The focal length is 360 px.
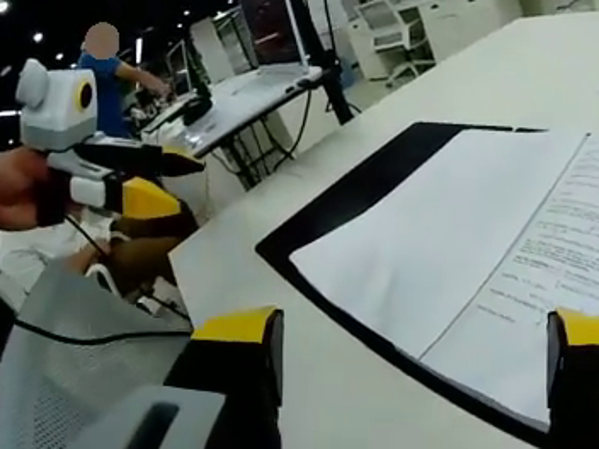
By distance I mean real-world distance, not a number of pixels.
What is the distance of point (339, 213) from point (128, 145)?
0.253m

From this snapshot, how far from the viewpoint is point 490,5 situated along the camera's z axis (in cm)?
189.9

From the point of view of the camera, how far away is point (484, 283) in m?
0.234

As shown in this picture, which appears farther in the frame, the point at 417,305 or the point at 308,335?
the point at 308,335

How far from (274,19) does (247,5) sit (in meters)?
0.180

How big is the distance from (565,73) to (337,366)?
0.552m

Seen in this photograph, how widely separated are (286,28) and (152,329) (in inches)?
19.62

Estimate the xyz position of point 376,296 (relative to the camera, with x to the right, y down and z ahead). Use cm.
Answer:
(6.0, 6.0, 28.6)

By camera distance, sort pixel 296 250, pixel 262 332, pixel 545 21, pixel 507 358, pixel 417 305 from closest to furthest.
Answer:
pixel 262 332
pixel 507 358
pixel 417 305
pixel 296 250
pixel 545 21

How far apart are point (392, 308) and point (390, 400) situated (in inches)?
2.98

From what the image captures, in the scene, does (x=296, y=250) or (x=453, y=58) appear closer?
(x=296, y=250)

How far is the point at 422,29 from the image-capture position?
9.174ft

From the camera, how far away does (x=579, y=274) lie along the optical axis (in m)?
0.187

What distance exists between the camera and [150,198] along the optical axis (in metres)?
0.262

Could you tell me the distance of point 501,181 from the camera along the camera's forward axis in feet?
1.031

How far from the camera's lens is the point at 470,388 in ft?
0.591

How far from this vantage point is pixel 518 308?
0.201m

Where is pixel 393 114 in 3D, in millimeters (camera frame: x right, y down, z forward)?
(167, -198, 611)

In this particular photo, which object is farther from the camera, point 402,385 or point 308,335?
point 308,335

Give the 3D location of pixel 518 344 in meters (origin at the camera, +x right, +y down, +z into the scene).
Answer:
(0.125, 0.080, 0.182)

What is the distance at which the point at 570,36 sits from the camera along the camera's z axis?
0.546 metres

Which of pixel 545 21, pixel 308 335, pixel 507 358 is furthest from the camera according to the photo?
pixel 545 21

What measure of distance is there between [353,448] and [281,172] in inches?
19.68
